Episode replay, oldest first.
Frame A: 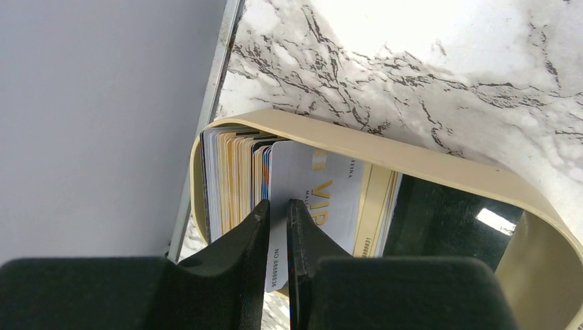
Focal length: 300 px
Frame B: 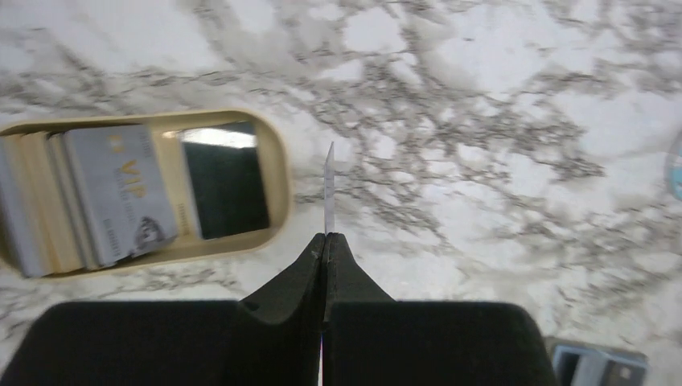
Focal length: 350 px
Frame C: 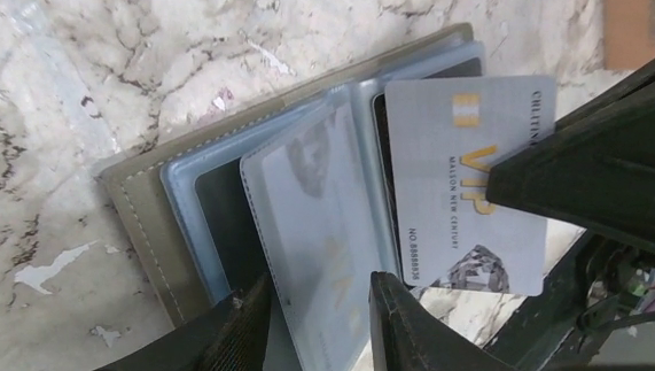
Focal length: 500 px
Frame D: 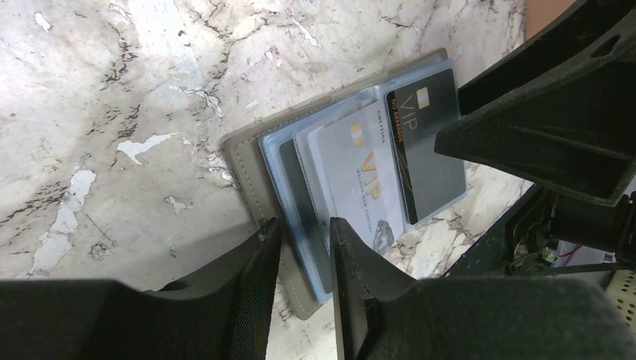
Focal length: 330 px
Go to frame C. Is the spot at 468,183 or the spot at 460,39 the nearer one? spot at 468,183
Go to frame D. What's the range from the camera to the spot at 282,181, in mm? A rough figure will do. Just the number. 143
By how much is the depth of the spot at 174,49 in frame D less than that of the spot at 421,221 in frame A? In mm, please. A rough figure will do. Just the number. 39
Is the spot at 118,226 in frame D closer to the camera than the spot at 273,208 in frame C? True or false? True.
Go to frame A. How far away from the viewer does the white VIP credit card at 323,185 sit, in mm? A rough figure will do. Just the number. 156
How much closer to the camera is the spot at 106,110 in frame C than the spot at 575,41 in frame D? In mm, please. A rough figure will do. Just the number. 36
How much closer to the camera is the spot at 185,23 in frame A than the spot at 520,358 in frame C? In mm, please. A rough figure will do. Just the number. 119
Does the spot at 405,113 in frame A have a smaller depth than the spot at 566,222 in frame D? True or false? True.
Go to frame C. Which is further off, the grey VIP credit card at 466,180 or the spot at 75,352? grey VIP credit card at 466,180
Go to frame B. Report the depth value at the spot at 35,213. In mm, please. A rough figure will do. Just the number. 206
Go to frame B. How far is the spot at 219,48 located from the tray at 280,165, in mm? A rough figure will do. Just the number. 101
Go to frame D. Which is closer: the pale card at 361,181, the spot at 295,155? spot at 295,155
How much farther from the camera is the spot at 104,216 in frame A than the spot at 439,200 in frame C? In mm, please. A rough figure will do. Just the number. 56
